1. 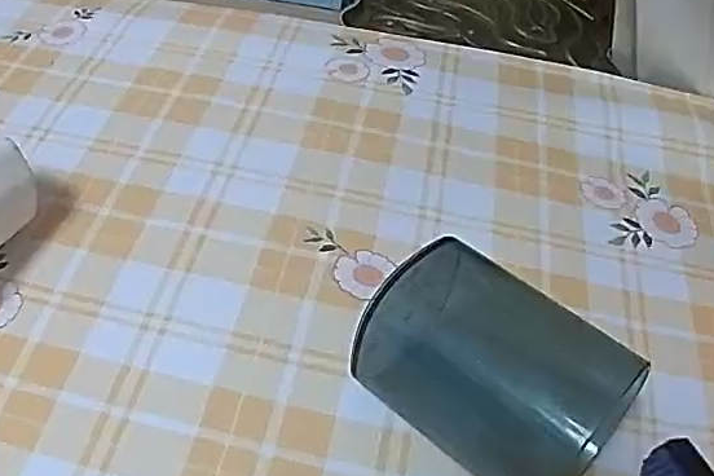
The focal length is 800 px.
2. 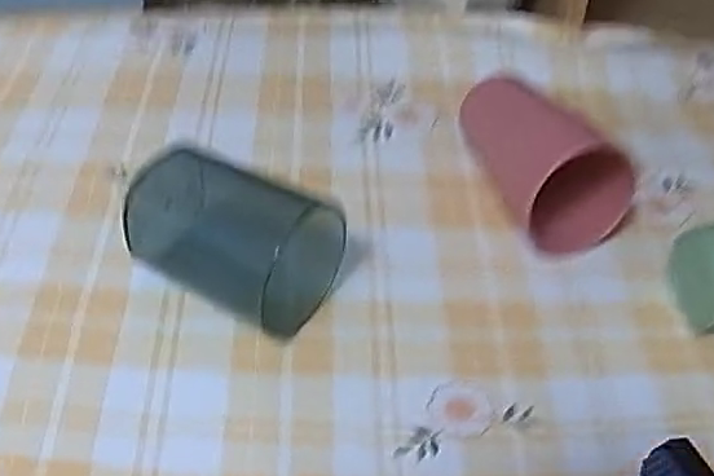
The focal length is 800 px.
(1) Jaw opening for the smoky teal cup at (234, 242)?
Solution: roughly 0.064 m
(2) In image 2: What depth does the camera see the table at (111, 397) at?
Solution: roughly 0.356 m
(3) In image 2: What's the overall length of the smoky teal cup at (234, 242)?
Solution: roughly 0.116 m
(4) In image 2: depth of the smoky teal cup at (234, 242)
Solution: roughly 0.352 m
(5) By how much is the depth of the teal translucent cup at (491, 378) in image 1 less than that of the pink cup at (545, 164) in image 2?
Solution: 0.144 m
